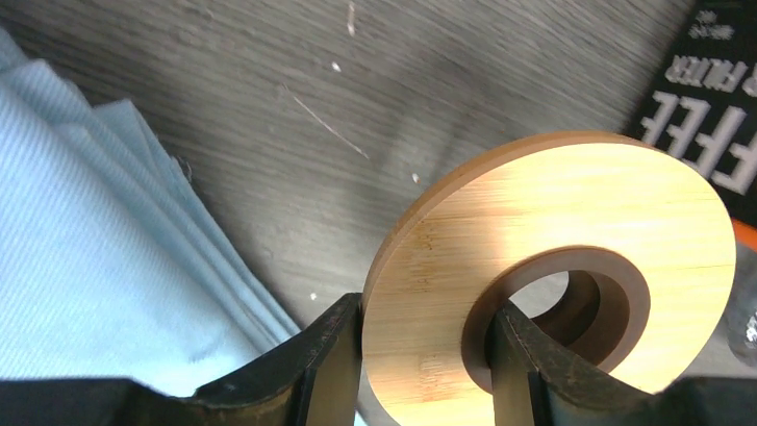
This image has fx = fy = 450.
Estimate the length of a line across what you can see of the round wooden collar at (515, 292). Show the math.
Physical span ≈ 11.1 cm
Endpoints: (363, 351), (726, 212)
Span in pixels = sqrt((726 - 363)^2 + (351 - 212)^2) = 389 px
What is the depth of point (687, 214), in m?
0.124
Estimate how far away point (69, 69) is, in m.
0.147
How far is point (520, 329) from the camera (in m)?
0.110
